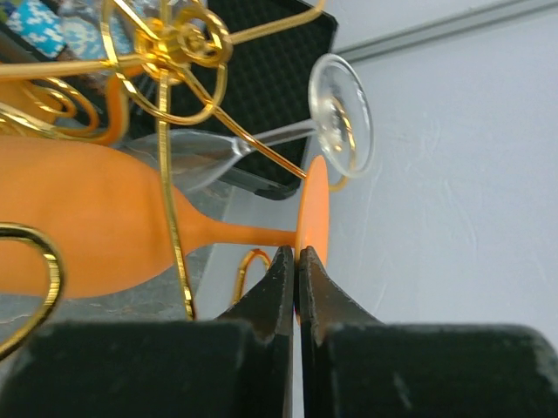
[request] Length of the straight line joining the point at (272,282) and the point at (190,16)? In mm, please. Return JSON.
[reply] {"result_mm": 96}
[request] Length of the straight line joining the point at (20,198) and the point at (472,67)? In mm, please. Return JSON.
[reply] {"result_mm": 607}
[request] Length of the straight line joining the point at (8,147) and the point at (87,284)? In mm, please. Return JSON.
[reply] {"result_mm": 70}
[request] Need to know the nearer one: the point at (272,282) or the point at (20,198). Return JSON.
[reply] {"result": "point at (272,282)"}
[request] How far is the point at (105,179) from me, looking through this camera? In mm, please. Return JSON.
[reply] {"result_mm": 168}
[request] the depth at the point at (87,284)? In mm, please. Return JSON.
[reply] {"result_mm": 169}
